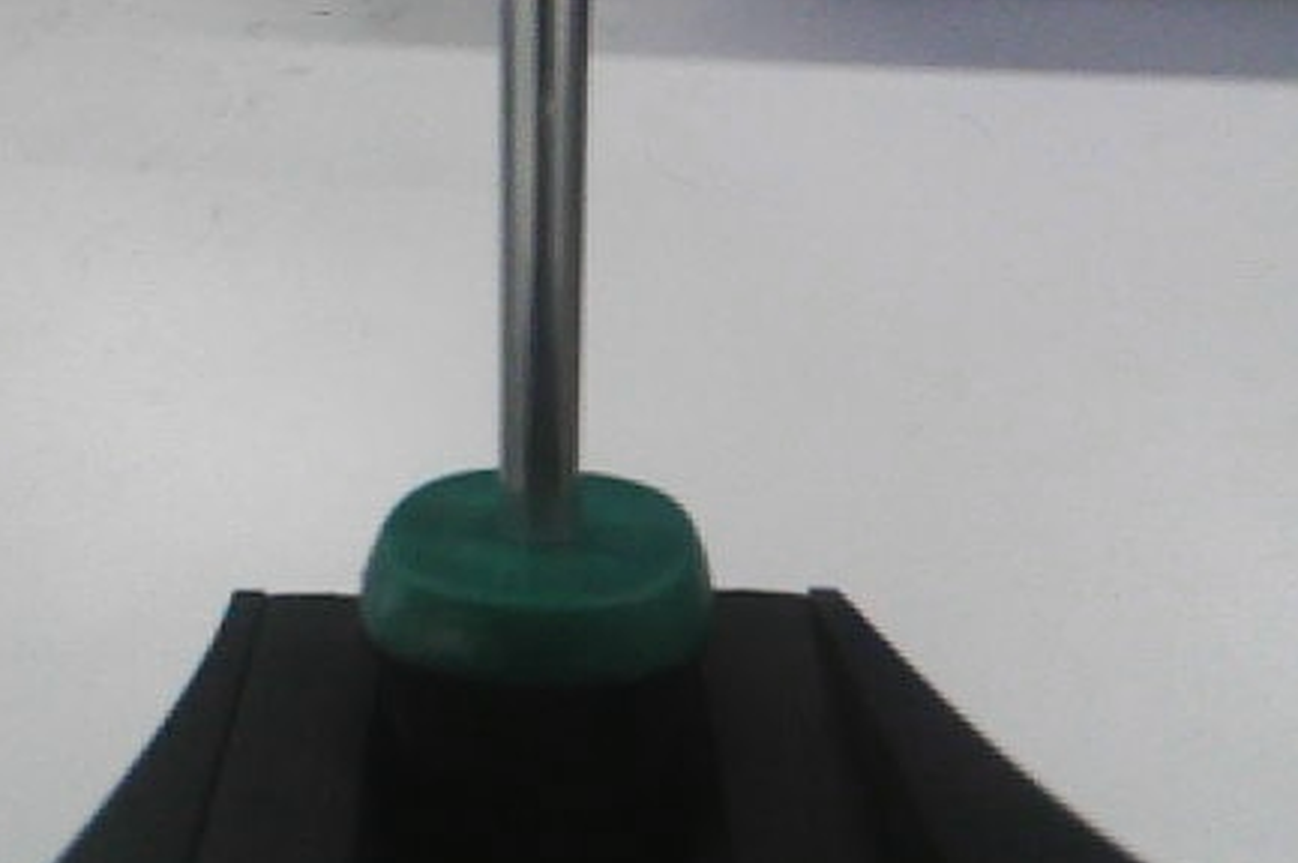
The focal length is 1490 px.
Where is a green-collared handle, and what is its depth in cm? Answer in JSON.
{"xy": [535, 573], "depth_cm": 9.2}
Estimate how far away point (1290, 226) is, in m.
0.588
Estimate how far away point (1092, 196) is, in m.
0.610
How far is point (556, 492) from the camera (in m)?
0.095
